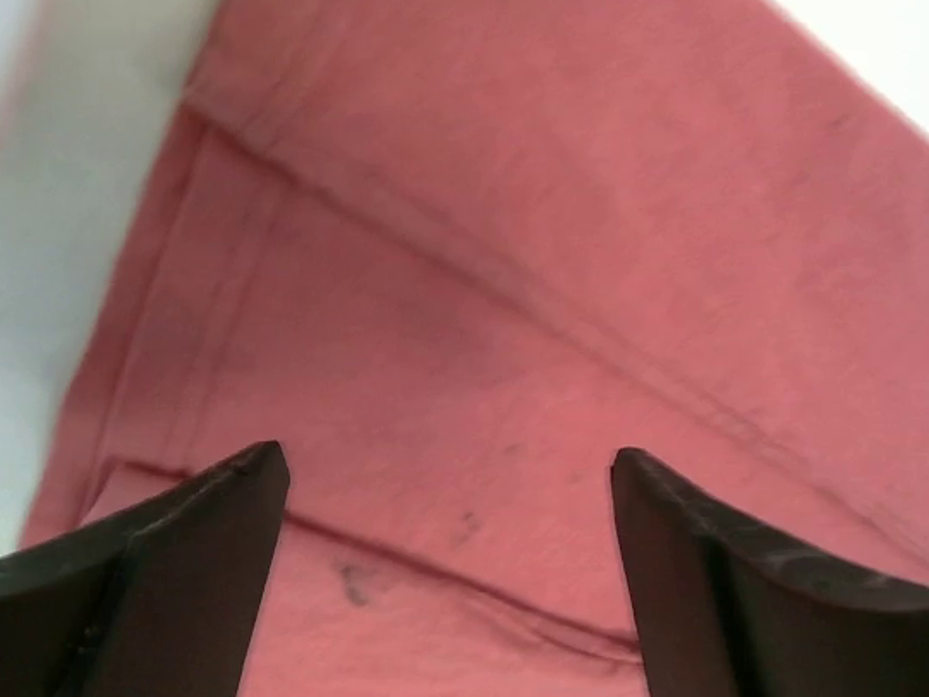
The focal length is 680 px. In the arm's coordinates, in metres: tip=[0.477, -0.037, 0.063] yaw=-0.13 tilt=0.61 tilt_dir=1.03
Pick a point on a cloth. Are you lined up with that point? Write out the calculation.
Cloth: pixel (534, 225)
Where the gripper would land, going straight down: (411, 399)
Gap right in the picture ~ 0.033 m
Gap up in the picture ~ 0.047 m
Picture right, in the arm's axes = (cos(yaw), sin(yaw)) = (cos(-0.13), sin(-0.13)) = (0.992, -0.130)
Picture up, in the arm's axes = (-sin(yaw), cos(yaw)) = (0.130, 0.992)
Move = gap right * picture right + gap up * picture up = 0.033 * (0.992, -0.130) + 0.047 * (0.130, 0.992) = (0.039, 0.042) m
Goal = tip + move = (0.477, -0.037) + (0.039, 0.042) = (0.516, 0.005) m
Length of the move = sqrt(0.039**2 + 0.042**2) = 0.057 m
Lined up (within 0.02 m)? 0.057 >= 0.02, so no
